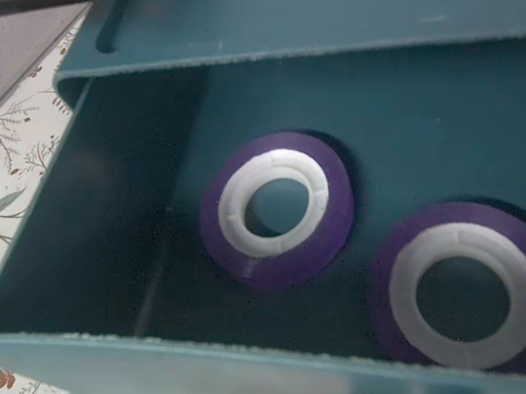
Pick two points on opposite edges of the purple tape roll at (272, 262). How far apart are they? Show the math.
Physical size ≈ 4.8 cm
Edge pixels: (223, 167), (337, 254)
Size in the image = √((337 − 223)² + (254 − 167)²) = 143 px
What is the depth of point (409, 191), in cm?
15.8
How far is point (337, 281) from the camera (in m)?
0.152
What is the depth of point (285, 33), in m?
0.131
